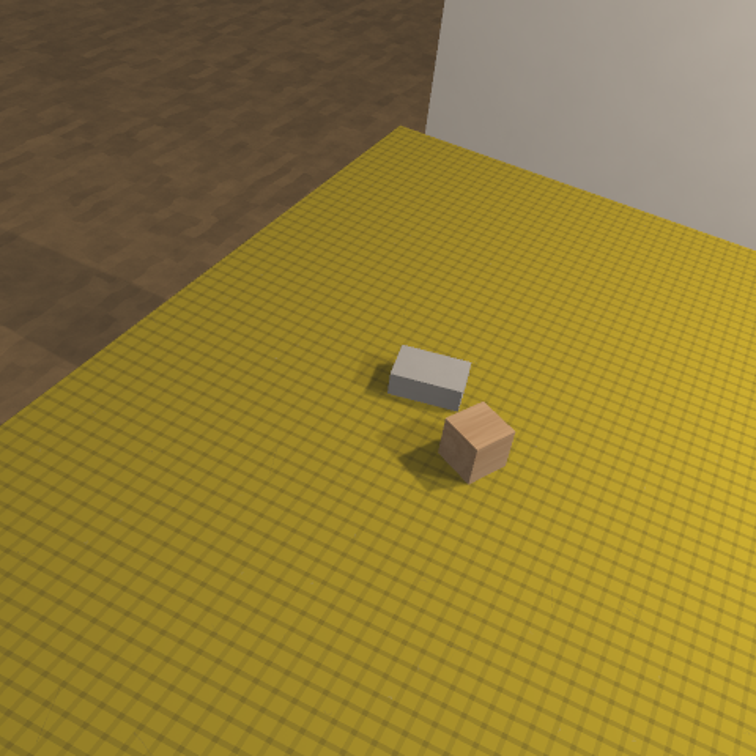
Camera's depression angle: 41°
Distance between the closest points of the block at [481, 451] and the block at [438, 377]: 3 cm
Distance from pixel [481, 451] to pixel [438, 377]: 9 cm
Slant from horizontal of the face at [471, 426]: 0°
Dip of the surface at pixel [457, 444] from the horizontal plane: 89°
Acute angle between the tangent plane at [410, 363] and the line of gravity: 90°
